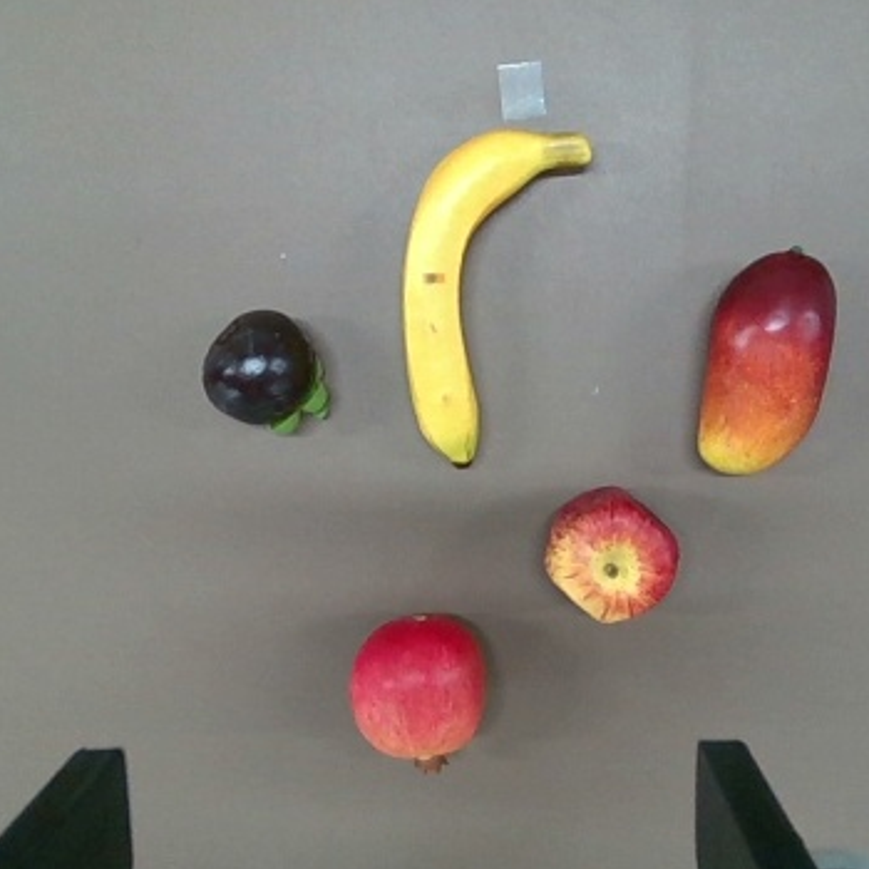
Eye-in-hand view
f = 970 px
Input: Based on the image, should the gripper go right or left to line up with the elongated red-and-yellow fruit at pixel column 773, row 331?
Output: right
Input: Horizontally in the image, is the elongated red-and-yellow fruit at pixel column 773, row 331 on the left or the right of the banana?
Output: right
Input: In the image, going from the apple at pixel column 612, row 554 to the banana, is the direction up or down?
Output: up
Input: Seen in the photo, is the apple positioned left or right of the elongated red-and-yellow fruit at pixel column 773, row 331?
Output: left
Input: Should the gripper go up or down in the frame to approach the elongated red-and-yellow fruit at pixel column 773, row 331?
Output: up
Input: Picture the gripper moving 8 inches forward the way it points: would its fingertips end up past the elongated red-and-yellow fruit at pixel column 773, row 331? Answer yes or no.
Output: no
